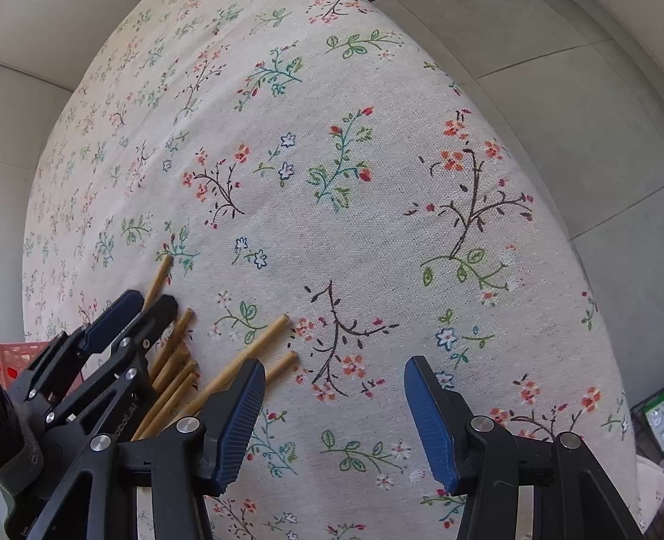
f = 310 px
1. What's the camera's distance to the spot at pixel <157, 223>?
192 mm
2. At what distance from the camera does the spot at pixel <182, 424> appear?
60 mm
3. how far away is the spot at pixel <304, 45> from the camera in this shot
155 mm
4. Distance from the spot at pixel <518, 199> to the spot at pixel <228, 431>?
129 mm
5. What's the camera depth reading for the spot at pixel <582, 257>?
341 mm
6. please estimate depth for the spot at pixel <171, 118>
205 mm
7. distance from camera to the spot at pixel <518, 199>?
111 mm
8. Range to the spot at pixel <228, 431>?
61 mm
